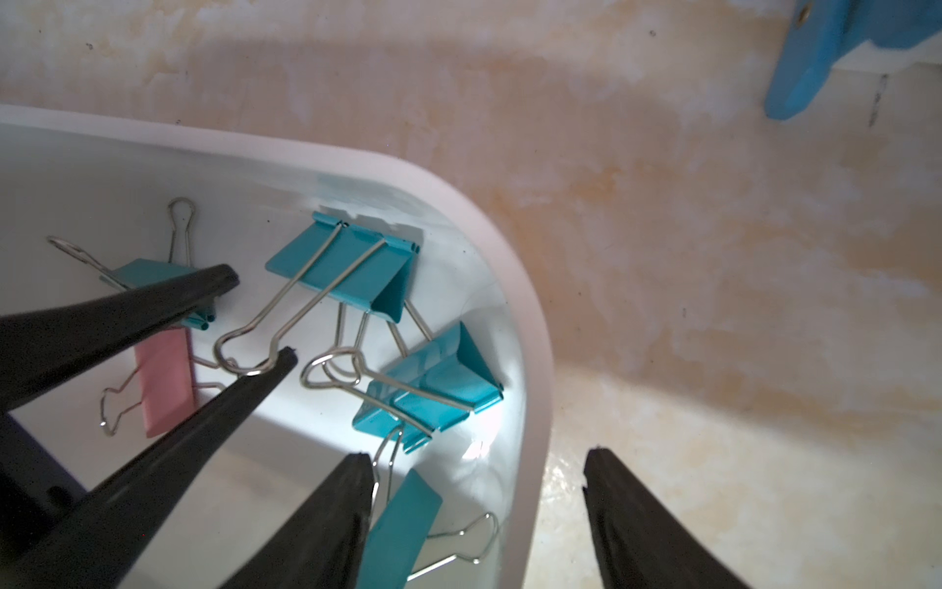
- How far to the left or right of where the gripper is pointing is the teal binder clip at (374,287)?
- Left 4.1 centimetres
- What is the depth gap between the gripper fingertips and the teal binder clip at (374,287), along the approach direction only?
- About 6.1 centimetres
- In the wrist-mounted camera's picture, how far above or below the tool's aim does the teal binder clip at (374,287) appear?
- Up 2.8 centimetres
